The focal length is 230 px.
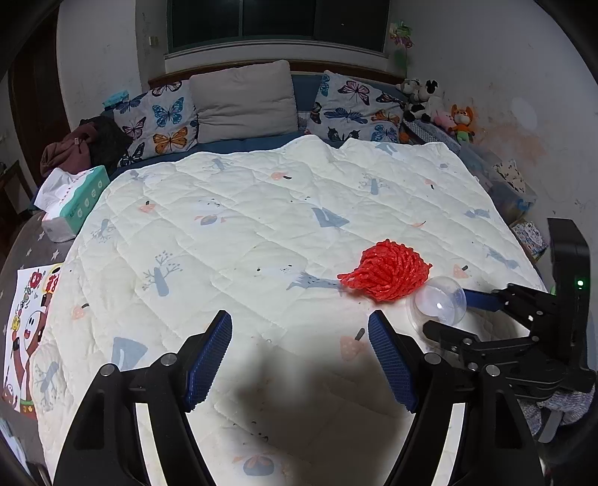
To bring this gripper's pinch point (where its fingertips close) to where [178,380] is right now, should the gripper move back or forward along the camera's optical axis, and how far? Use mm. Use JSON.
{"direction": "back", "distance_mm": 66}

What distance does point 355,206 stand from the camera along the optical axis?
30.3 cm

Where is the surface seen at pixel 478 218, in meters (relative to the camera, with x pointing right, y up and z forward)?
(0.327, 0.064, 0.318)

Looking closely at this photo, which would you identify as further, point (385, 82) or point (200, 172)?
point (385, 82)

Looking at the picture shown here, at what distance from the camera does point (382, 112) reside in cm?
118.9

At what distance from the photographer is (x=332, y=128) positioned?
3.952 ft

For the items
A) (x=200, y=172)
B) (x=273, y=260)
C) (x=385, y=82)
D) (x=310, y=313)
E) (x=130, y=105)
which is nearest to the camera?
(x=310, y=313)

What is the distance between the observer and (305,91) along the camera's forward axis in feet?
3.834

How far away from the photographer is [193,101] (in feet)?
3.416

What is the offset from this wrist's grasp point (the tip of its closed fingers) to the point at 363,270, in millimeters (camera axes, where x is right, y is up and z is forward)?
(55, 21, 57)

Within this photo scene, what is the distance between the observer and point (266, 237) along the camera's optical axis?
260 mm

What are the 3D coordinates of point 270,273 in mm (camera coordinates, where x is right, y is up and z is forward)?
(-28, -19, 231)

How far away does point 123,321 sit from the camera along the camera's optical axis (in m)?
0.180

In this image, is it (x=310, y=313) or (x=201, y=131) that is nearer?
(x=310, y=313)

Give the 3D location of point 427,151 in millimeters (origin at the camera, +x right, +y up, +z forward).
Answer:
(305, 243, 445)

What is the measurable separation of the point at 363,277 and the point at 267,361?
10.6 centimetres

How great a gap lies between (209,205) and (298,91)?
129.0 cm

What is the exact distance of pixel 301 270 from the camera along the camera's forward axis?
0.765 ft

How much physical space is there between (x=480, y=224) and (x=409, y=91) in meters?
1.470

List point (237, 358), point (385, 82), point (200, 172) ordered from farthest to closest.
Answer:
point (385, 82) → point (200, 172) → point (237, 358)

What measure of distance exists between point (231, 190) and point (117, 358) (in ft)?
0.859

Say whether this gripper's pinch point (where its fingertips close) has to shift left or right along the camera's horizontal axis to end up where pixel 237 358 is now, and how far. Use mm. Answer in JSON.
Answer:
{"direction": "left", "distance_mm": 51}

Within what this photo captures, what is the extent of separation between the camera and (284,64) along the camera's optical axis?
99.8 centimetres

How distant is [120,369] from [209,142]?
131.7 cm

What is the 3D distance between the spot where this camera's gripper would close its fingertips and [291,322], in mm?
73

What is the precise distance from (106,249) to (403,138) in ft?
5.215

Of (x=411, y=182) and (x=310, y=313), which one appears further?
(x=411, y=182)
